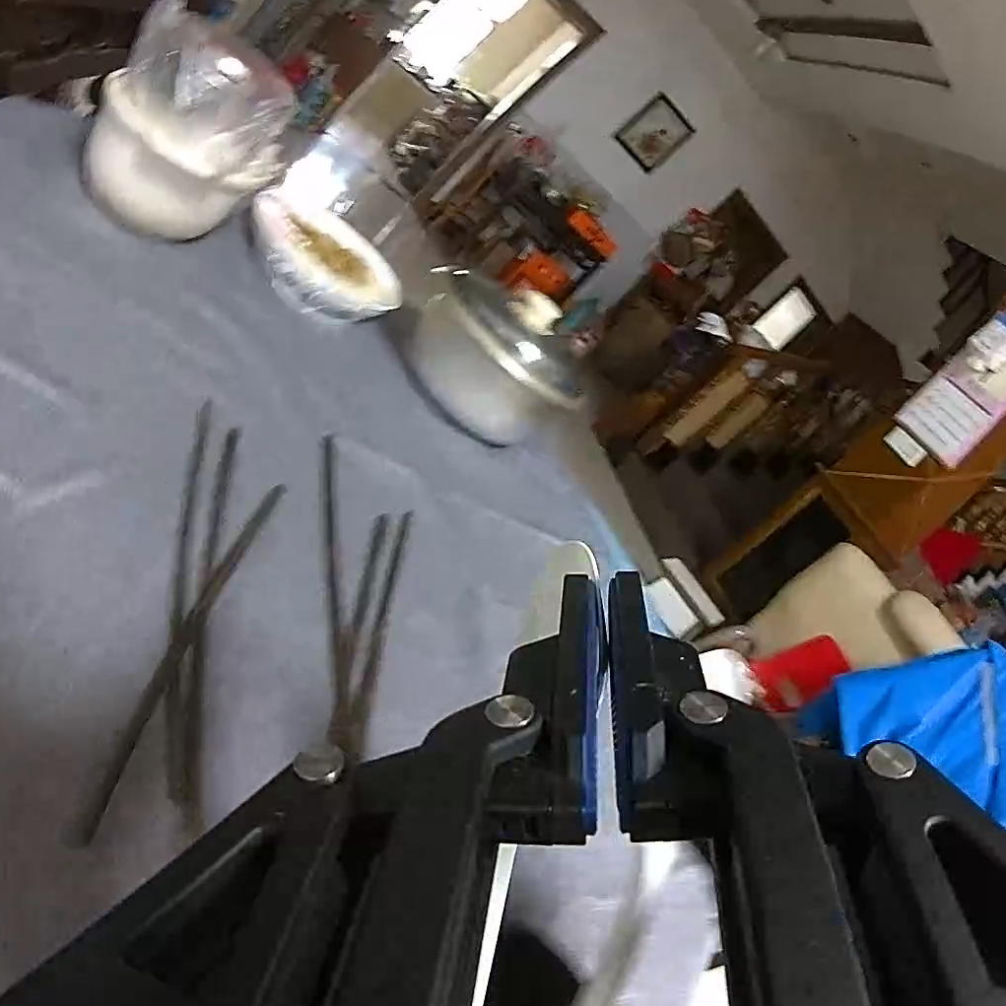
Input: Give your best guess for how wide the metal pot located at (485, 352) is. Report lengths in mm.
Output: 185 millimeters wide.
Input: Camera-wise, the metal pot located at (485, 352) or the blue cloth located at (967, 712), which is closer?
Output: The metal pot is the nearer one.
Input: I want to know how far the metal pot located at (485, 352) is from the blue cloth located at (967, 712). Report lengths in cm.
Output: Just about 136.6 centimeters.
